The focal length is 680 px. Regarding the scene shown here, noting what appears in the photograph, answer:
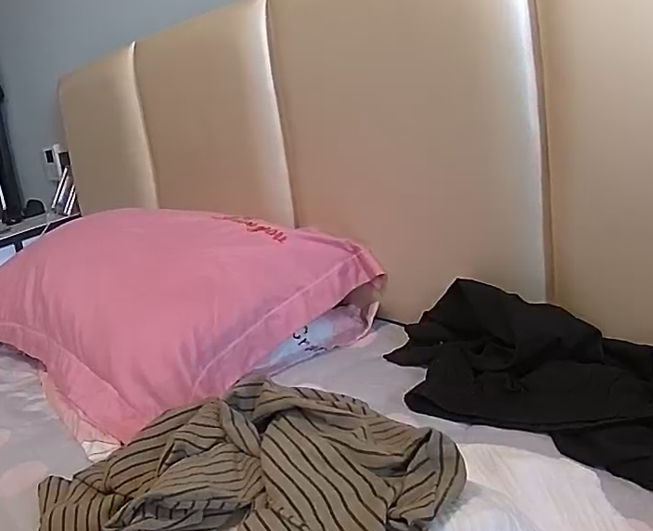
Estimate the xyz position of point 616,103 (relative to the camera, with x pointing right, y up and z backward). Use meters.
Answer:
(0.289, 0.175, -0.644)

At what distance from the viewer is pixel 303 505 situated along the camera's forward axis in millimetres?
451

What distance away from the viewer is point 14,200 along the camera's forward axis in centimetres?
213.6

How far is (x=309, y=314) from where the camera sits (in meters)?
0.900

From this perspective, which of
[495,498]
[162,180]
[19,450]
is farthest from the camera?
[162,180]

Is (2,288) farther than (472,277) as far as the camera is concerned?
Yes

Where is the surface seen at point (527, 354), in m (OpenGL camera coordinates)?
(0.213, -0.088, -0.707)

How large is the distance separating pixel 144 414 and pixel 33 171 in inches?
59.83

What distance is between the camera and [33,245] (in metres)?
1.070

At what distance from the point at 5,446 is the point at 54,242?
1.307 feet

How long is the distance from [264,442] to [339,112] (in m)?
0.541

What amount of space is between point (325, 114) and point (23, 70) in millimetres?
1362

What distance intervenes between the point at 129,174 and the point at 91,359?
2.155ft

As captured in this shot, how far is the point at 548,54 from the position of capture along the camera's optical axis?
68.7 cm

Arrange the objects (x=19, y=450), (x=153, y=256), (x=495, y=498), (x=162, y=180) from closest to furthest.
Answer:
(x=495, y=498), (x=19, y=450), (x=153, y=256), (x=162, y=180)

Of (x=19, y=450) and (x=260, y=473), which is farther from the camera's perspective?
(x=19, y=450)

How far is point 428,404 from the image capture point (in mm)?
720

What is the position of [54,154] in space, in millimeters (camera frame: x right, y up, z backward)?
(-777, 349, -1888)

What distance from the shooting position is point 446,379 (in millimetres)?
740

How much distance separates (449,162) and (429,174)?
3.5cm

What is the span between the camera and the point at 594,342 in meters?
0.704

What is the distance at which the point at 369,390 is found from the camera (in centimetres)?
79.3

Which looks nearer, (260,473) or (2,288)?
(260,473)
